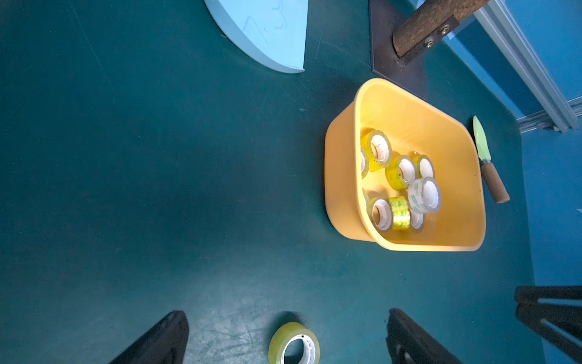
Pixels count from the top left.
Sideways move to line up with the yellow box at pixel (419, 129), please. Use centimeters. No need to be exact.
Estimate: 18 centimeters right.
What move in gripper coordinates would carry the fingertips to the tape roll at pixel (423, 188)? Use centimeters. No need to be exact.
In the end effector's own frame, reaching the tape roll at pixel (423, 188) takes a move of 17 centimeters right, 2 centimeters down and 17 centimeters forward.
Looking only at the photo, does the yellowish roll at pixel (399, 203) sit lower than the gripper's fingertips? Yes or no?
No.
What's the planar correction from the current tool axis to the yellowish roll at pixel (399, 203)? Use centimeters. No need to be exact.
In the end effector's frame, pointing the fingers straight at the yellowish roll at pixel (399, 203) calls for a shift of 13 centimeters right and 3 centimeters down.
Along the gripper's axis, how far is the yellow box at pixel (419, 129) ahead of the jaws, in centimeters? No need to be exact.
Looks like 23 centimeters.
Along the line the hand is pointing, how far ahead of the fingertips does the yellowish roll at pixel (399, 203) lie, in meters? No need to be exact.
The yellowish roll at pixel (399, 203) is 0.15 meters ahead.
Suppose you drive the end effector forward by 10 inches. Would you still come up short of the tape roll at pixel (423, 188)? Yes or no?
No
